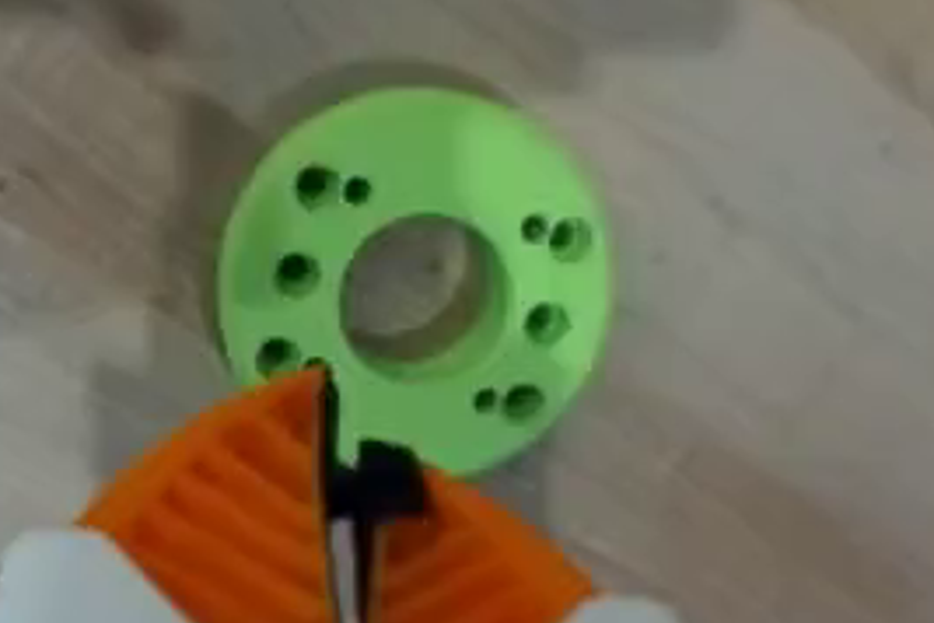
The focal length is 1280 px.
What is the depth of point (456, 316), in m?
0.29
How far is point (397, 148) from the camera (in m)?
0.27
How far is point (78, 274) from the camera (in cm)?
28.4
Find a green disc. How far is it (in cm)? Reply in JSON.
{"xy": [400, 155], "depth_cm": 26.7}
